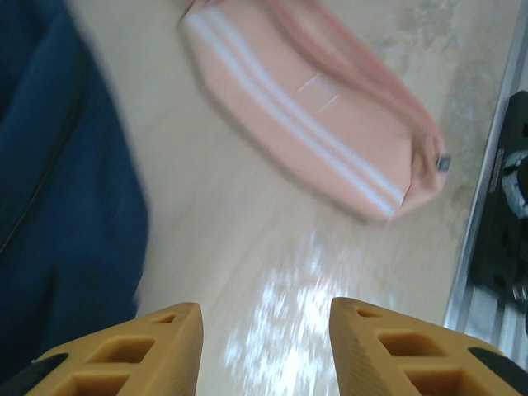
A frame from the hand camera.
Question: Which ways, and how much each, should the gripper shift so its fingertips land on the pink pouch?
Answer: right by 4.5 cm / up by 1.9 cm / forward by 17.7 cm

